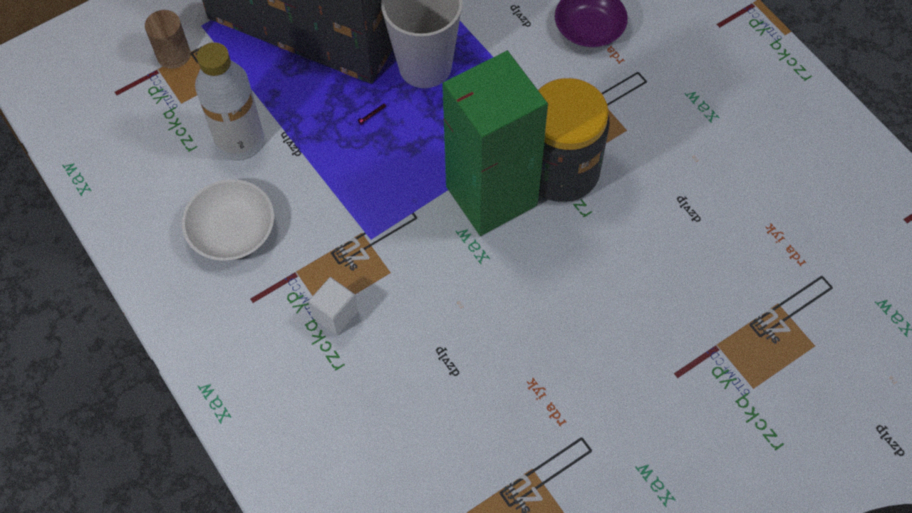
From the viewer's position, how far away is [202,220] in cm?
122.0

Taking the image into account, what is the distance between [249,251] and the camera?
1186mm

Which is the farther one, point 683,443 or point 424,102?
point 424,102

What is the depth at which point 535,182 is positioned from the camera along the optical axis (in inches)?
46.56

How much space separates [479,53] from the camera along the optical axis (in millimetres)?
1318

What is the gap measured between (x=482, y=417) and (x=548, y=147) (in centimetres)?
26.6

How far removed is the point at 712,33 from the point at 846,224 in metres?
0.265

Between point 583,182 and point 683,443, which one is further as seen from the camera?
point 583,182

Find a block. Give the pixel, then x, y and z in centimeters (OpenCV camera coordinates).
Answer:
[333,306], at (-11.6, 4.7, 113.7)

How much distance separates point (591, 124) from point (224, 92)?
0.356m

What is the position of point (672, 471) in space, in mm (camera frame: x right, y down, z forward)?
(201, 199, 1107)

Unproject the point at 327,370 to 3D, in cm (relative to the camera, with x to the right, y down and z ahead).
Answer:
(-12.4, 11.0, 115.4)

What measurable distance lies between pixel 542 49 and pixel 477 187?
25.7 centimetres

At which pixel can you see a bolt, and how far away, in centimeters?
(371, 114), 127.7 centimeters

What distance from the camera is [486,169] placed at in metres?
1.102

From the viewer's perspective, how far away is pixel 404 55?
1.244m

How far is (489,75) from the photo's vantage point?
1075 mm

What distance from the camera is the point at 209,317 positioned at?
1180mm

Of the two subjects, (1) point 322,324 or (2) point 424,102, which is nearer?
(1) point 322,324
